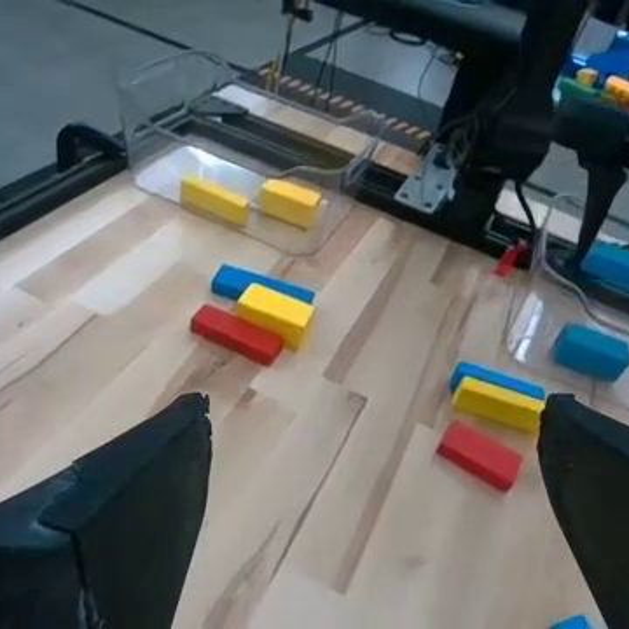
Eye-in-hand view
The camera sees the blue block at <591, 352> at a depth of 52.6 cm.
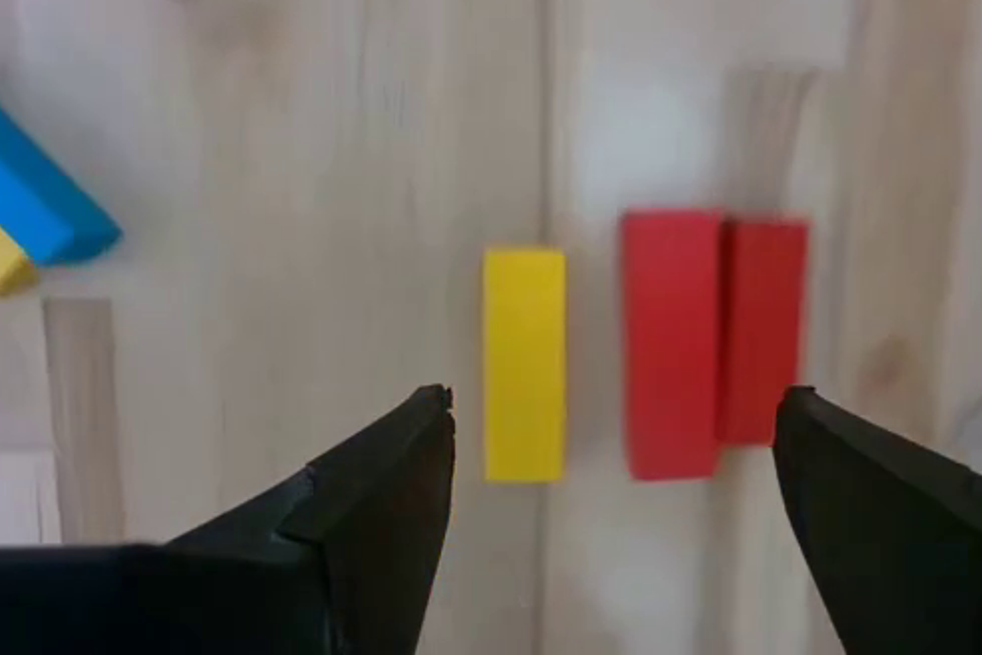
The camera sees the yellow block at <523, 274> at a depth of 20.1 cm.
